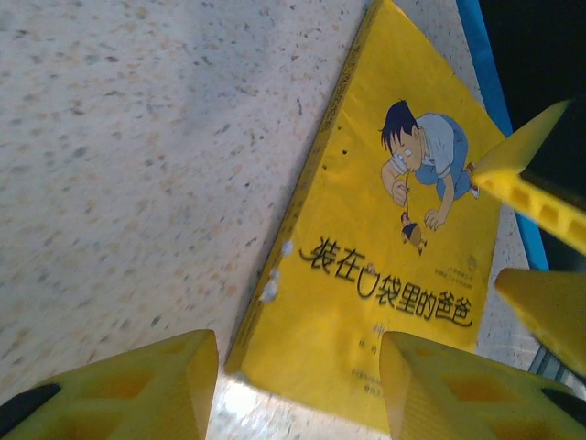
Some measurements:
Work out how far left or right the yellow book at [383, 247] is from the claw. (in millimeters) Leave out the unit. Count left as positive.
-41
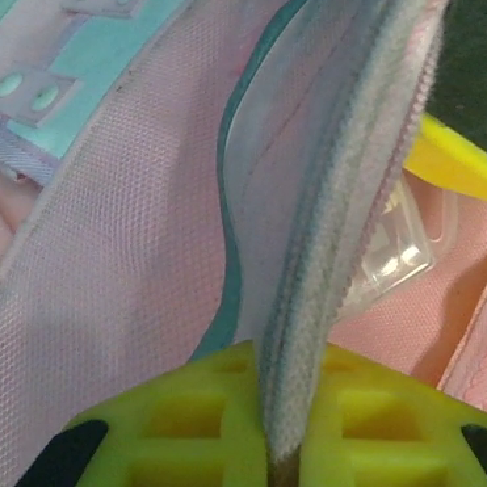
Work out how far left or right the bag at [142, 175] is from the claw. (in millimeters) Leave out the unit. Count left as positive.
+42
